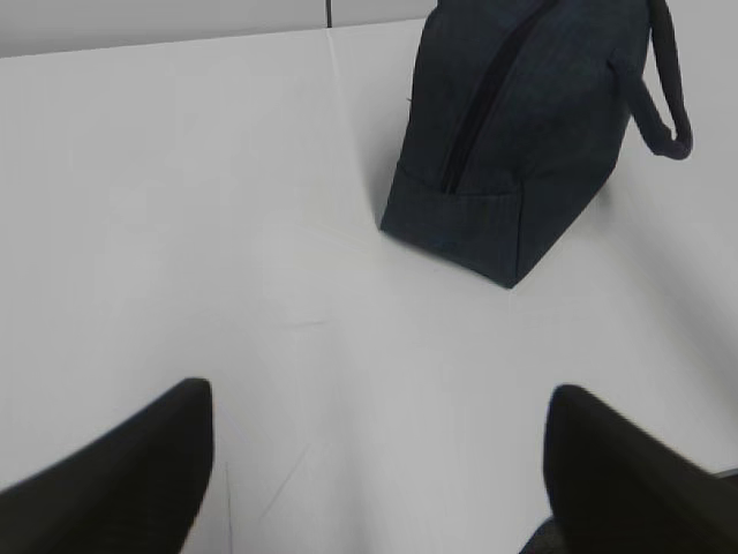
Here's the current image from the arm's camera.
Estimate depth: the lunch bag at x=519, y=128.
I'd estimate 0.349 metres.
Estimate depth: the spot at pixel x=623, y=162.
I'd estimate 0.531 metres.
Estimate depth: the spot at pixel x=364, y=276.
I'd estimate 0.446 metres.
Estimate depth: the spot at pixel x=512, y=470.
I'd estimate 0.348 metres.
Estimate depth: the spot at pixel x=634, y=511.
I'd estimate 0.081 metres.
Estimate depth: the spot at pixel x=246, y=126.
I'd estimate 0.571 metres.
